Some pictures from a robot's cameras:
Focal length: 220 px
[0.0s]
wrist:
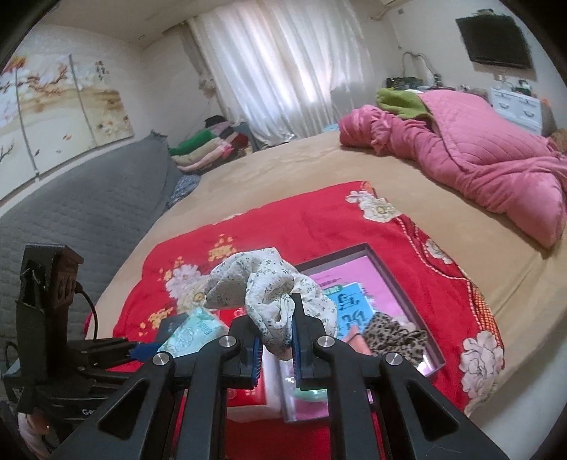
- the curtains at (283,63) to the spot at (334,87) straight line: 0.75 metres
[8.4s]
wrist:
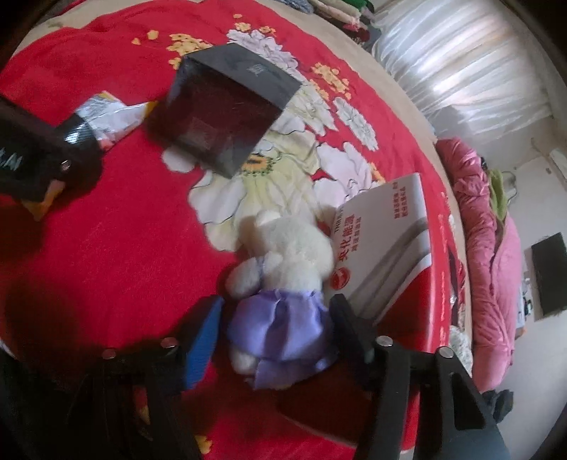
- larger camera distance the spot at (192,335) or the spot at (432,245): The spot at (432,245)
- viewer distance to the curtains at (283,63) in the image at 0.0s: 2.05 metres
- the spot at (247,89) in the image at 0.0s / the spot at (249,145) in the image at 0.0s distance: 0.77 metres
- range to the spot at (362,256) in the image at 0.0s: 0.45 metres
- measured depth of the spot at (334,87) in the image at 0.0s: 2.30 metres
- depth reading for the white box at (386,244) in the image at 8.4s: 0.12 metres
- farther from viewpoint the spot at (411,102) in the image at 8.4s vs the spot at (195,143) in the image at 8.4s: The spot at (411,102) in the image at 8.4s
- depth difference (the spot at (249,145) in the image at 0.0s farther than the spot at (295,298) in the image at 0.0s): 2.35 metres
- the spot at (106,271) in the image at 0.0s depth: 0.76 metres
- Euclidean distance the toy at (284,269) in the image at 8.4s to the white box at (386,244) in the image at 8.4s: 0.06 metres
